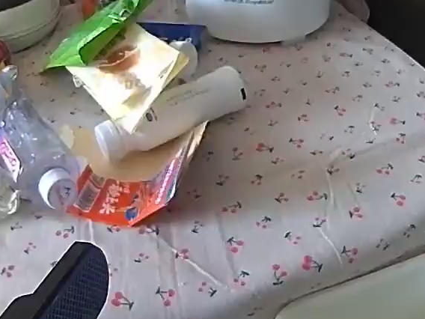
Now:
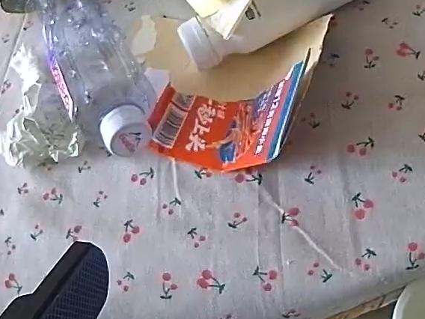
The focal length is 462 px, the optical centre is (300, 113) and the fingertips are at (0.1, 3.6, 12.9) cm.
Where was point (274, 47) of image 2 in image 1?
[164, 147]
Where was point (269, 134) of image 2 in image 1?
[165, 189]
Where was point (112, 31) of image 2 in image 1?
[43, 128]
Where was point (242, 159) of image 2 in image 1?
[143, 215]
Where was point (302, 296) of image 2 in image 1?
[195, 309]
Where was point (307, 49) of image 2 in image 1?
[189, 139]
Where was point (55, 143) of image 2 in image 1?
out of view
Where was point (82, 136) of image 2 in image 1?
[21, 193]
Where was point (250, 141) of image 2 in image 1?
[150, 200]
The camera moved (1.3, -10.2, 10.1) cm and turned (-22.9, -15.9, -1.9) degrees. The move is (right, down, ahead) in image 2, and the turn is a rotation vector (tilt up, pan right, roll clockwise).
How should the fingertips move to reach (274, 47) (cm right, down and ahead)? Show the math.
In image 1: (164, 147)
Lens distortion: small
Without the rotation = (164, 147) rotated by (22.9, 15.9, 1.9) degrees = (296, -44)
Parallax in y = -44 - 47 = -91 px
Pixels from centre = -44 - 113 = -157 px
Depth = (focal length * move down - pixels from centre * move ahead) / parallax = (462 * (-10.2) - (-157) * 10.1) / (-91) = (-4712.4 - (-1585.7)) / (-91) = -3126.7 / (-91) = 34.4 cm
Right of the camera = (x - centre x) * depth / focal length = (274 - 300) * 34.4 / 462 = -1.9 cm
Down from the camera = (y - centre y) * depth / focal length = (47 - 113) * 34.4 / 462 = -4.9 cm
Offset = (right, down, depth) - fingertips = (-1.9, -4.9, 34.4) - (0.1, 3.6, 12.9) = (-2.0, -8.5, 21.5) cm
Between the fingers? no
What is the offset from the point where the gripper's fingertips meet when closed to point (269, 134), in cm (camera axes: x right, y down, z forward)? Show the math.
In image 1: (165, 189)
Lens distortion: small
Without the rotation = (165, 189) rotated by (22.9, 15.9, 1.9) degrees = (298, -1)
Parallax in y = -1 - 134 = -135 px
Pixels from centre = -1 - 113 = -114 px
Depth = (focal length * move down - pixels from centre * move ahead) / parallax = (462 * (-10.2) - (-114) * 10.1) / (-135) = (-4712.4 - (-1151.4)) / (-135) = -3561 / (-135) = 26.4 cm
Right of the camera = (x - centre x) * depth / focal length = (269 - 300) * 26.4 / 462 = -1.8 cm
Down from the camera = (y - centre y) * depth / focal length = (134 - 113) * 26.4 / 462 = 1.2 cm
Offset = (right, down, depth) - fingertips = (-1.8, 1.2, 26.4) - (0.1, 3.6, 12.9) = (-1.9, -2.4, 13.5) cm
Between the fingers? no
